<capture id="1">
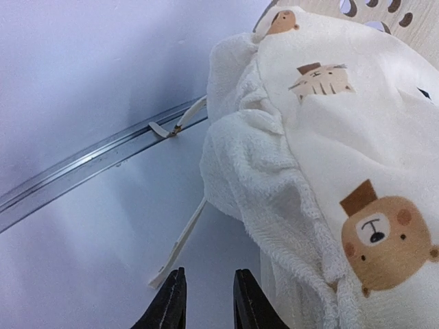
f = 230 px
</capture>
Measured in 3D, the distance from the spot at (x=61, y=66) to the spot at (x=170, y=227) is nineteen centimetres.
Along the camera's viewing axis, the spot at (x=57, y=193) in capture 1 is twenty centimetres out.
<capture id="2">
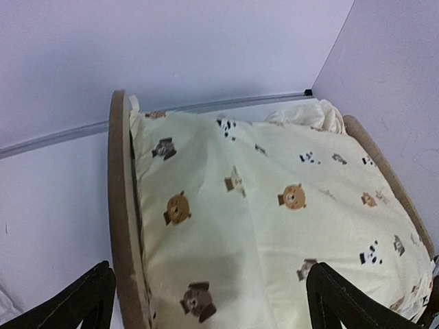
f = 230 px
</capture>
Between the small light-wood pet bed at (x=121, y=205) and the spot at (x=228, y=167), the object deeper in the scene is the spot at (x=228, y=167).
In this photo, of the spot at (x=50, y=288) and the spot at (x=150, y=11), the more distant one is the spot at (x=150, y=11).
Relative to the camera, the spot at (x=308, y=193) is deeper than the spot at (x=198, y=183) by four centimetres.
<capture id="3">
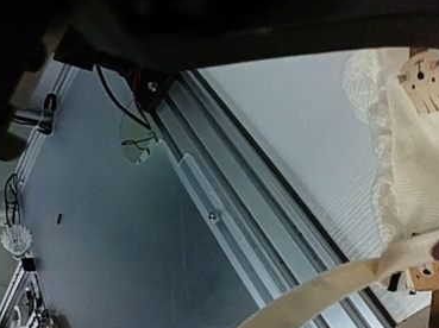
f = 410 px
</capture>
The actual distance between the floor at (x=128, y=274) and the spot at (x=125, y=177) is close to thirteen centimetres.
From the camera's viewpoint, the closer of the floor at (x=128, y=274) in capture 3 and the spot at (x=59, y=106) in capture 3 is the floor at (x=128, y=274) in capture 3.
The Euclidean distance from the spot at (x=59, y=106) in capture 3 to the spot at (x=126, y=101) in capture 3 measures twenty-five centimetres.
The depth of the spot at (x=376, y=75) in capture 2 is fifty-six centimetres.
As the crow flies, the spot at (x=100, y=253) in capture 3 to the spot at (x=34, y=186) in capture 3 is thirty-one centimetres.
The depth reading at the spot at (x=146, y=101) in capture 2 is fifty-seven centimetres.
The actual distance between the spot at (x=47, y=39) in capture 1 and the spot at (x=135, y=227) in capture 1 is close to nineteen centimetres.
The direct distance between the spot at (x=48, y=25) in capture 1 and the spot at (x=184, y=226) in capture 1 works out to twenty-two centimetres.
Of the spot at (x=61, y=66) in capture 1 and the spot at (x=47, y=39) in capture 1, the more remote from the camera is the spot at (x=61, y=66) in capture 1.
